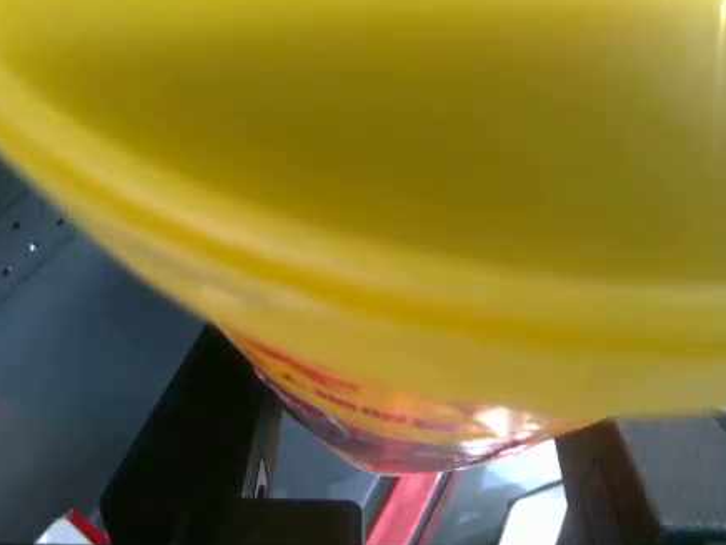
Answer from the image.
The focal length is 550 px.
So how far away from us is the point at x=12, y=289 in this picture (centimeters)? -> 38.7 cm
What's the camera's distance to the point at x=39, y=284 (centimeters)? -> 39.3 cm
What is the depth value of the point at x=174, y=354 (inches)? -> 14.4 in
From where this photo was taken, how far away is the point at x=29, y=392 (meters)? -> 0.350 m
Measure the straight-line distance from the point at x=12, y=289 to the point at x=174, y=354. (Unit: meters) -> 0.129 m
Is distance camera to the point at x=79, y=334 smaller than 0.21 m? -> no
